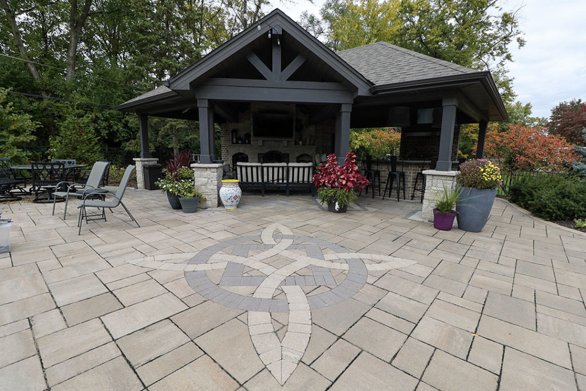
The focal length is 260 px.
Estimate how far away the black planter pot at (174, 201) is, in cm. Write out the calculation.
Edges: (169, 191), (175, 209)
True size: about 39.0 cm
Size in the image = sqrt((175 - 169)^2 + (209 - 191)^2) = 19 px
Depth = focal length * true size / size in the image = 260 * 39.0 / 19 = 533.7 cm
